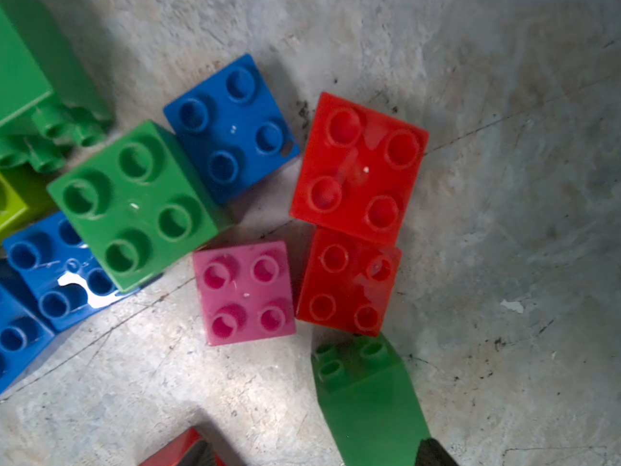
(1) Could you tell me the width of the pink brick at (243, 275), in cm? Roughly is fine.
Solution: 3
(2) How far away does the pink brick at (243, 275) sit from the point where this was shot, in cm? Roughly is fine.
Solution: 11
